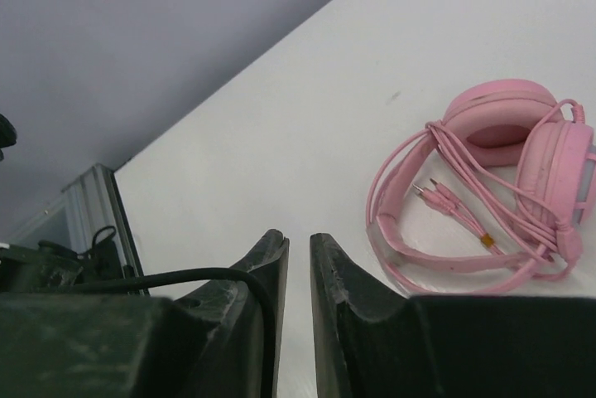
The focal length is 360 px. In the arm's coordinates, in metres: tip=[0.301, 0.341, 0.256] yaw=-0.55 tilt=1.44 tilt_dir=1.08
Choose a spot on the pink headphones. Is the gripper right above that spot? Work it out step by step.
Pink headphones: at (503, 128)
Spot straight below the gripper: (399, 341)
Offset right in the image ~ 0.129 m
Offset up in the image ~ 0.161 m
Image right, in the arm's axes = (cos(yaw), sin(yaw)) = (cos(-0.55), sin(-0.55)) = (0.853, -0.523)
Image up, in the arm's axes = (-sin(yaw), cos(yaw)) = (0.523, 0.853)
Move = offset right * image right + offset up * image up = 0.129 * (0.853, -0.523) + 0.161 * (0.523, 0.853) = (0.194, 0.070) m
Goal = tip + move = (0.301, 0.341) + (0.194, 0.070) = (0.495, 0.411) m
Length of the move = sqrt(0.194**2 + 0.070**2) = 0.206 m
Lined up (within 0.02 m)? 0.206 >= 0.02, so no
